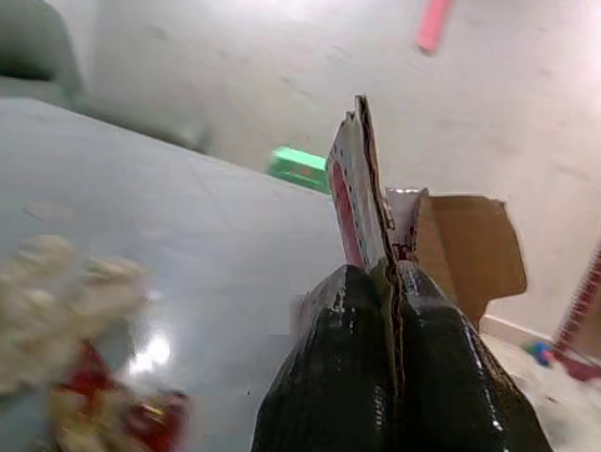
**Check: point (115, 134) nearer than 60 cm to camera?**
no

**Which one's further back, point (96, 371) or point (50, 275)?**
point (50, 275)

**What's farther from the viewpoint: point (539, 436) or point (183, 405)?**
point (183, 405)

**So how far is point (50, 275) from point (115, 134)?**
64.5 cm

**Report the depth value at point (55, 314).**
25.1 cm

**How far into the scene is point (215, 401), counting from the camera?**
27.0 cm

